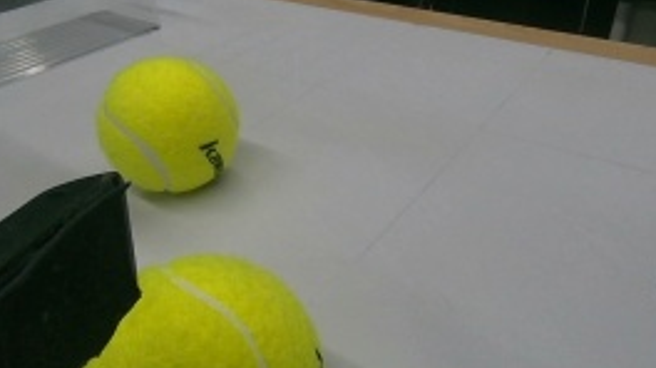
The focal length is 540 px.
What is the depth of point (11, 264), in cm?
6.2
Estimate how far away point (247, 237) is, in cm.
24.3
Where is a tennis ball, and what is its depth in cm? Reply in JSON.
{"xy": [167, 110], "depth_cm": 23.9}
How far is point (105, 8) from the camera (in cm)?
43.8
